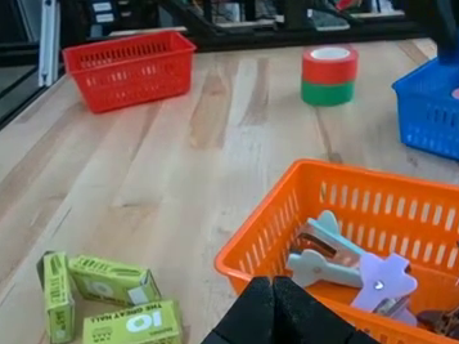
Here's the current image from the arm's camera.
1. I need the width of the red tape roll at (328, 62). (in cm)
5.8 cm
